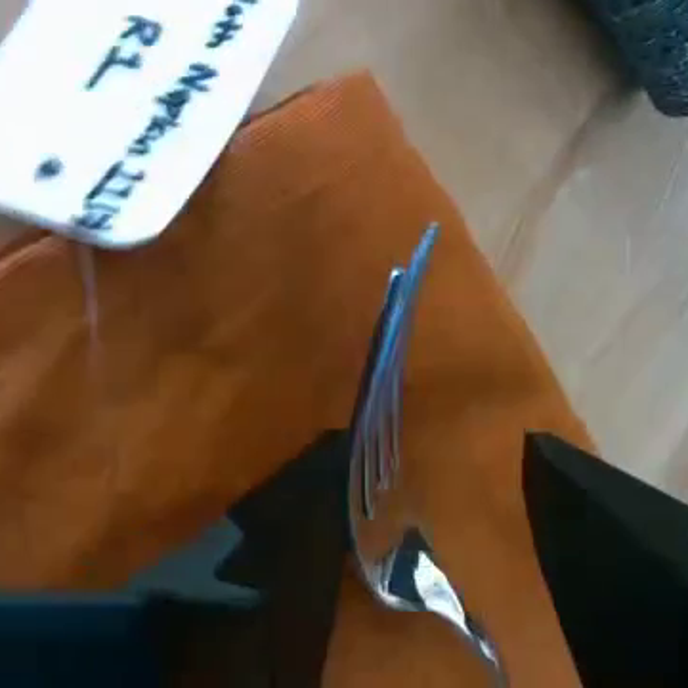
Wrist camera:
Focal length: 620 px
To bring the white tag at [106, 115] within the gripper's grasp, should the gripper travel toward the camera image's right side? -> no
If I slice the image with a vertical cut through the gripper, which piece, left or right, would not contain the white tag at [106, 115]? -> right
